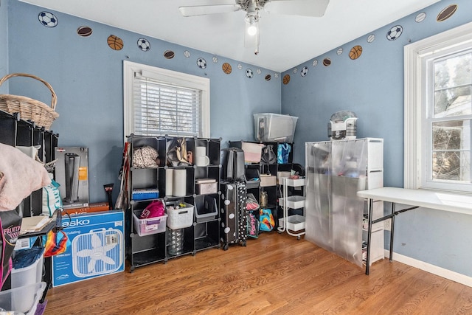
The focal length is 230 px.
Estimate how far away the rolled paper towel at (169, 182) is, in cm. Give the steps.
Edges: (169, 168), (169, 196)
Physical size ≈ 30.7 cm
Apparent size = 196 - 168 = 28 px
Depth = focal length · physical size / apparent size = 230 · 30.7 / 28 = 252.2 cm
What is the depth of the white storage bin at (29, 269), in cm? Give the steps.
Edges: (27, 248), (27, 285)
Physical size ≈ 22.0 cm
Apparent size = 285 - 248 = 37 px
Depth = focal length · physical size / apparent size = 230 · 22.0 / 37 = 136.8 cm
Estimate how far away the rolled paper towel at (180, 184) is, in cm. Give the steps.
Edges: (179, 168), (179, 197)
Physical size ≈ 31.0 cm
Apparent size = 197 - 168 = 29 px
Depth = focal length · physical size / apparent size = 230 · 31.0 / 29 = 245.9 cm
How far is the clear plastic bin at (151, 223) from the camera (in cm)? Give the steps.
Edges: (132, 223), (166, 223)
Physical size ≈ 34.4 cm
Apparent size = 166 - 132 = 34 px
Depth = focal length · physical size / apparent size = 230 · 34.4 / 34 = 232.7 cm
